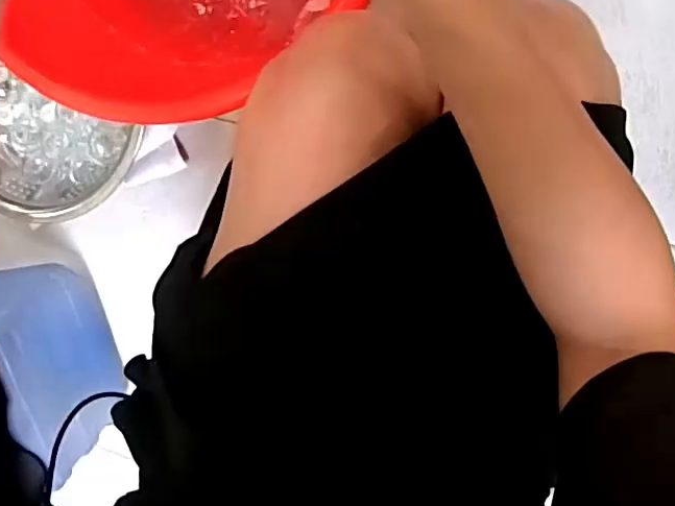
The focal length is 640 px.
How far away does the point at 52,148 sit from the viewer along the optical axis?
0.727 m

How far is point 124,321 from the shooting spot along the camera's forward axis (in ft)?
2.838

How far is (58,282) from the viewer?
818 millimetres

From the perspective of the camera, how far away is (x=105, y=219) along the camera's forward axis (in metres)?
0.830

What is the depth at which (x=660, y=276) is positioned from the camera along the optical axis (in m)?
0.285

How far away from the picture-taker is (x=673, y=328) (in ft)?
0.958
